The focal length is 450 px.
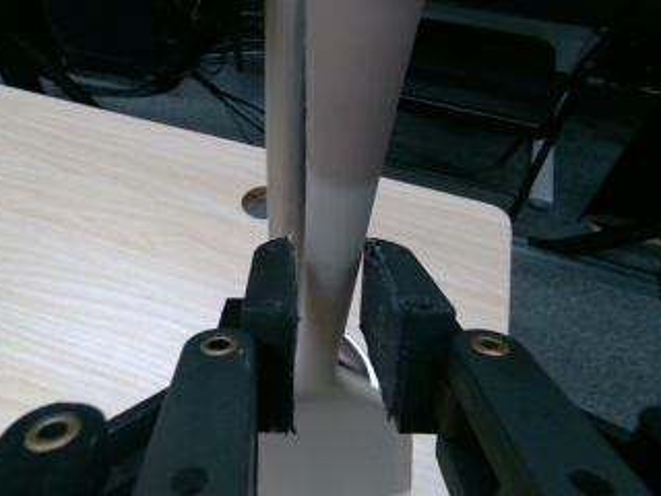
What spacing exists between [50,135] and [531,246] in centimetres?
121.7

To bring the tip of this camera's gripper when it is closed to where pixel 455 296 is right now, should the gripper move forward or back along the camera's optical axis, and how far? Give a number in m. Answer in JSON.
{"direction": "forward", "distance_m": 0.306}

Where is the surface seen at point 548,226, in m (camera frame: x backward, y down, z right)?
(-1.368, -0.063, 0.632)

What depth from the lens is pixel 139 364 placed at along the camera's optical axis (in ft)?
1.129

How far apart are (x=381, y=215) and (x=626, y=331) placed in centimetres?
98.9

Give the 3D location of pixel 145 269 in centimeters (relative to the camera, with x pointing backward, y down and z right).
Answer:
(-40.4, 2.0, -17.2)

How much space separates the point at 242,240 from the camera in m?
0.439

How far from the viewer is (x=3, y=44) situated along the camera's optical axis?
1.278 m

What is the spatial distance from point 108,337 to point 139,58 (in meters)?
1.534

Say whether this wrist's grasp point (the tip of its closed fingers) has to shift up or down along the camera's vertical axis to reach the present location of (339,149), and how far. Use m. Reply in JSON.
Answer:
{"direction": "up", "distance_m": 0.023}

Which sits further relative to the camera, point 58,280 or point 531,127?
point 531,127

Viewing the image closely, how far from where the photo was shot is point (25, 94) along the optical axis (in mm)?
570

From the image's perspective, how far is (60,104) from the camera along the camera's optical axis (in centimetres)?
56.0

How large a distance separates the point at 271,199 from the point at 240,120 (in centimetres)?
154.9

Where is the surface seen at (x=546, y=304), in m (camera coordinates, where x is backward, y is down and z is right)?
(-1.196, 0.145, 0.547)

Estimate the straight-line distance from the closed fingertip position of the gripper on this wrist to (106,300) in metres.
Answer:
0.333

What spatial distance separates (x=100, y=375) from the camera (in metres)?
0.335

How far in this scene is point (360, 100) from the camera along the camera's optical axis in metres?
0.071

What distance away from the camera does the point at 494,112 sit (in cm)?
102.1

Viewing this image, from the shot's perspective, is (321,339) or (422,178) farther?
(422,178)

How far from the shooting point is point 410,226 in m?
0.472

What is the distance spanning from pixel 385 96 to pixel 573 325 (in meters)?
1.259

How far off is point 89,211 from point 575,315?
1.153 m

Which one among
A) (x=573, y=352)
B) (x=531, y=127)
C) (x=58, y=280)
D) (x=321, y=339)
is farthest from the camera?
(x=573, y=352)

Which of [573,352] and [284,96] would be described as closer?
[284,96]

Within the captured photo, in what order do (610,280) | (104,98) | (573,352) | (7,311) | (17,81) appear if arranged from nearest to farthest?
(7,311)
(573,352)
(610,280)
(17,81)
(104,98)

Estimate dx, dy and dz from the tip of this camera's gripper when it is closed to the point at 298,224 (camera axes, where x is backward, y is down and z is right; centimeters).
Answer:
(-7.2, -1.6, -1.2)
